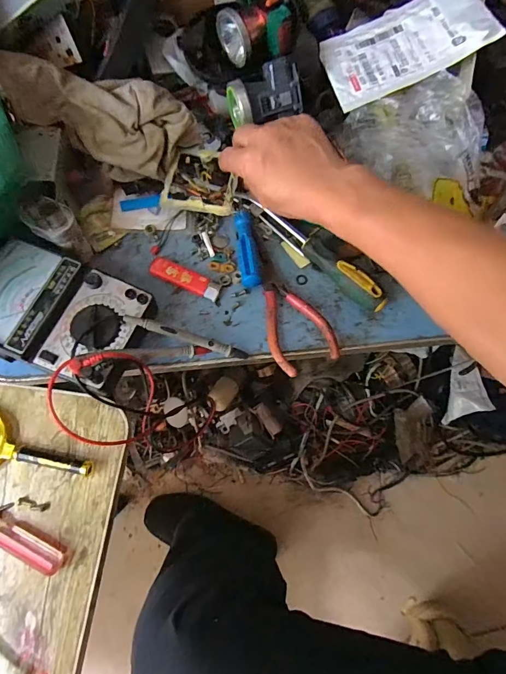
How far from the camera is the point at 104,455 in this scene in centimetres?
36.6

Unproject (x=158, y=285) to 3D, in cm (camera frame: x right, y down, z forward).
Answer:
(-10.4, -5.7, 43.3)

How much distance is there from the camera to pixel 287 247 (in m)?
0.457

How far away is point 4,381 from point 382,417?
64.4cm

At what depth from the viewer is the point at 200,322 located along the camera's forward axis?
1.384ft

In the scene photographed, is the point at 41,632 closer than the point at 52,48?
Yes

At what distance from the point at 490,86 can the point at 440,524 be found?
0.769 m

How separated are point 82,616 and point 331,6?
72.0 centimetres

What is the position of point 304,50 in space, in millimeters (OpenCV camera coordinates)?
(58, -323, 440)

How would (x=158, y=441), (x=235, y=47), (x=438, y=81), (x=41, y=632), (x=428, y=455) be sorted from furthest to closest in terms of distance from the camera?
(x=428, y=455) → (x=158, y=441) → (x=235, y=47) → (x=438, y=81) → (x=41, y=632)

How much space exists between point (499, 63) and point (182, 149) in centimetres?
39.0

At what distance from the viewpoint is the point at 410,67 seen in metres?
0.417

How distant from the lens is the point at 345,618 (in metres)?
0.729

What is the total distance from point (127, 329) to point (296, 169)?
0.726ft

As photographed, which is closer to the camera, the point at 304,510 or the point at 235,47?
the point at 235,47

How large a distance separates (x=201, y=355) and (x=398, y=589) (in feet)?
2.229

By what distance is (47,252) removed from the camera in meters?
0.396

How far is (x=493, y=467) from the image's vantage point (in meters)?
0.837

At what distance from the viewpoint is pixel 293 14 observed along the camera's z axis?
43.0cm

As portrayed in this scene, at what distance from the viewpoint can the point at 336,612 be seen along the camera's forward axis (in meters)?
0.730

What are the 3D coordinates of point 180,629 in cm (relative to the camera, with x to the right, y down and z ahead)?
(-6.4, 25.5, 34.0)

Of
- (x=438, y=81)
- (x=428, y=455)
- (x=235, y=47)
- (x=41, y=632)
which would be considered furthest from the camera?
(x=428, y=455)
